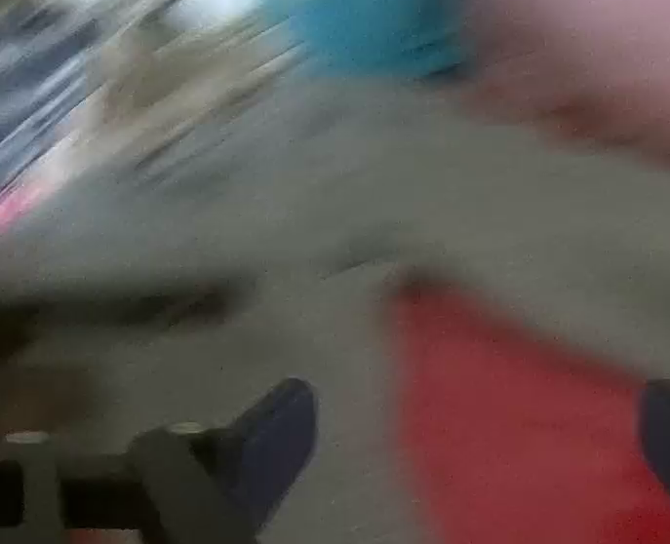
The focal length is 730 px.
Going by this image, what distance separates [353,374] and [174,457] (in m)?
0.273

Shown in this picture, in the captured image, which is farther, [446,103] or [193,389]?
[446,103]

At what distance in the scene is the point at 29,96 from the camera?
0.759 m

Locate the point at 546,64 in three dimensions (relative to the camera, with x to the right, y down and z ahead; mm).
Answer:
(120, -121, 396)

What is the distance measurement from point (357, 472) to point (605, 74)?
0.250 metres

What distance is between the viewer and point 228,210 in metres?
0.533

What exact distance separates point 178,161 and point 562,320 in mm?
389

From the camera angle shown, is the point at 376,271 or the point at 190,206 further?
the point at 190,206

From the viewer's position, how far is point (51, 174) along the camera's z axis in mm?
605

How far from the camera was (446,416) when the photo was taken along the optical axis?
32.5 cm

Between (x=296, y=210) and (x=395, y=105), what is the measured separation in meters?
0.139

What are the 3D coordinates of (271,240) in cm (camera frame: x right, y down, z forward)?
(-4.3, -2.1, 48.7)

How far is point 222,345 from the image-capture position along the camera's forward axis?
1.333 feet

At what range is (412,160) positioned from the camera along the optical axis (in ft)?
1.790

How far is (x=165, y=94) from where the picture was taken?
68.5 centimetres

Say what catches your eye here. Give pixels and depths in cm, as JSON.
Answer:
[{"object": "grey hoodie", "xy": [460, 230], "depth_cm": 45.4}, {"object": "red bedsheet", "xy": [520, 435], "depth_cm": 30.5}]

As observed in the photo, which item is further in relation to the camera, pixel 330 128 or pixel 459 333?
pixel 330 128

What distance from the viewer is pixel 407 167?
1.766 ft
